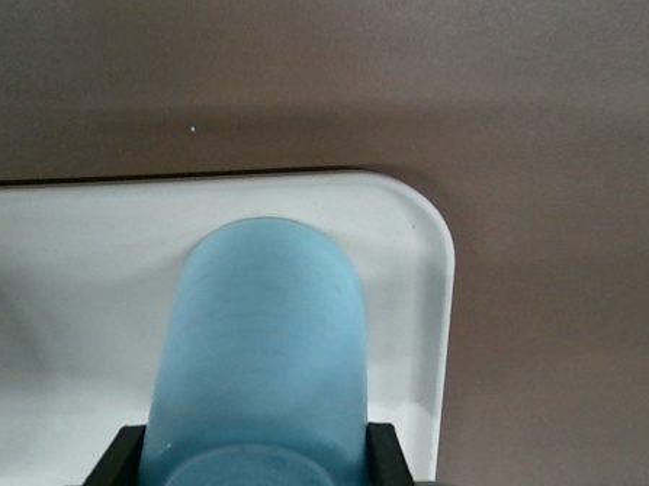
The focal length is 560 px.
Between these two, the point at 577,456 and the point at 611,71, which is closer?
the point at 611,71

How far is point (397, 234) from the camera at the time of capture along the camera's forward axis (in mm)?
195

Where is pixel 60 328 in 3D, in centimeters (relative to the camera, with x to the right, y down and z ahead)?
(-9.9, 3.2, 20.5)

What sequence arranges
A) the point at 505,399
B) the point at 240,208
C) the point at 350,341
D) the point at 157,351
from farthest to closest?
1. the point at 505,399
2. the point at 157,351
3. the point at 240,208
4. the point at 350,341

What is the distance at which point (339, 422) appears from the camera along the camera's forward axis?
135 mm

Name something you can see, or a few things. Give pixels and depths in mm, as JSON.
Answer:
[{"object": "blue cup", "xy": [257, 392], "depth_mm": 131}, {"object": "white tray", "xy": [42, 273], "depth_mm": 195}]

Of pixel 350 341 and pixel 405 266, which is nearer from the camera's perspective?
pixel 350 341

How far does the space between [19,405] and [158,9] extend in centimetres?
16.4

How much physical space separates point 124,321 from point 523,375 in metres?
0.156

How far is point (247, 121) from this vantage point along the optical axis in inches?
6.99

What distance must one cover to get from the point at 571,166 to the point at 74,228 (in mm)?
169

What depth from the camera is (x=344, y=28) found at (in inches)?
6.58

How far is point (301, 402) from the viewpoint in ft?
0.433

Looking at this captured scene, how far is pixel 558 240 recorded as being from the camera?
0.663 ft

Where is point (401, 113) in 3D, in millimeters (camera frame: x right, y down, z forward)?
(24, -41, 179)

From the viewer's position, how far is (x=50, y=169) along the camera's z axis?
0.591ft

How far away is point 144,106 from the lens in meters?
0.173

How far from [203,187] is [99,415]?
0.360ft
